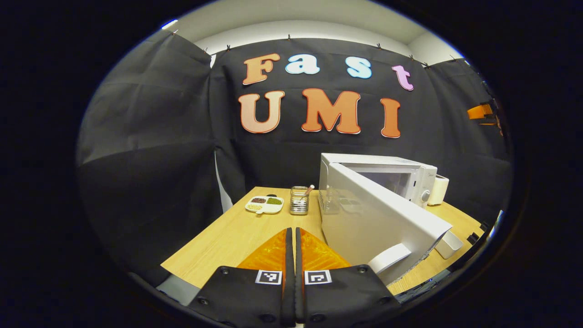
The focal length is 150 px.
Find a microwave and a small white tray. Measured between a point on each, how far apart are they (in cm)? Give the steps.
Microwave: pixel (397, 183), depth ≈ 45.3 cm
Small white tray: pixel (260, 207), depth ≈ 57.3 cm
Offset across the image ≈ 55.4 cm
Depth offset = 57.3 - 45.3 = 12.0 cm
Straight-line distance = √(offset across the image² + depth offset²) = √(55.4² + 12.0²) = 56.7 cm
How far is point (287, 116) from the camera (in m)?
0.84
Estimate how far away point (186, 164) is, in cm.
69.5
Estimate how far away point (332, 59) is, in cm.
72.1
